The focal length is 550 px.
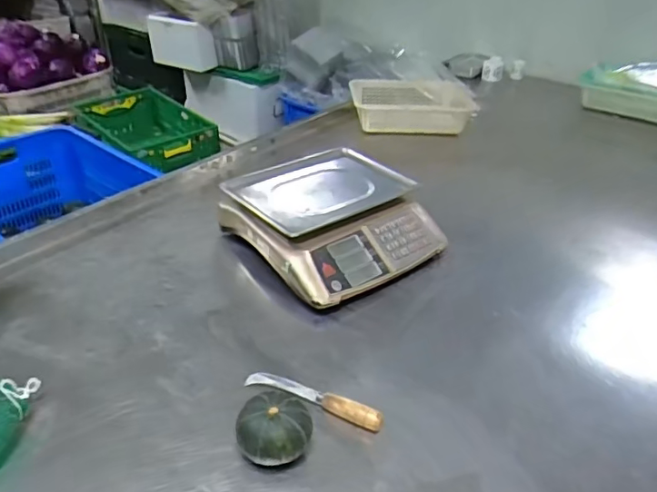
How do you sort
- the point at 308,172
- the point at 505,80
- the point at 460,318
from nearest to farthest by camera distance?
the point at 460,318 → the point at 308,172 → the point at 505,80

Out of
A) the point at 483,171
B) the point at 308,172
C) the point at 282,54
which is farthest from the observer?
the point at 282,54

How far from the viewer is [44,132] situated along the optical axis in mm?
1567

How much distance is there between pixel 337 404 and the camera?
751 millimetres

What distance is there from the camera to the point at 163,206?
3.864 ft

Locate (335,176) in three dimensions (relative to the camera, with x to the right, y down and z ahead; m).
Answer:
(0.015, -0.142, 1.119)

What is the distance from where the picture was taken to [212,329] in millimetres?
886

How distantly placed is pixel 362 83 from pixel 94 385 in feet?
3.927

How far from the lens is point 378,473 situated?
26.87 inches

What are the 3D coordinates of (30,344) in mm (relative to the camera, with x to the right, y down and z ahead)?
(-457, 151, 838)

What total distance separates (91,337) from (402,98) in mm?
1261

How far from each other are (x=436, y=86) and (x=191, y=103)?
53.92 inches

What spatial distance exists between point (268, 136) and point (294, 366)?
0.816 m

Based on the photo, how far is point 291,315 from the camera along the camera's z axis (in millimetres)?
940

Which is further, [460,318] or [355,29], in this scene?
[355,29]

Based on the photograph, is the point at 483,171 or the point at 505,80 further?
the point at 505,80

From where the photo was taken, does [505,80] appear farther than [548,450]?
Yes

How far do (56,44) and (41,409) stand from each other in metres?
2.145

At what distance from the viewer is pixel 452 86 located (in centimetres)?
168.1

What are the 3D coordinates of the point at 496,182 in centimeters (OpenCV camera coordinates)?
(45.8, -17.4, 149.6)

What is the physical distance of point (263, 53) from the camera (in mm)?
2405

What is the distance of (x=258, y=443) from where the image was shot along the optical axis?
0.656m

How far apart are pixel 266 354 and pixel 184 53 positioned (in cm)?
196.5
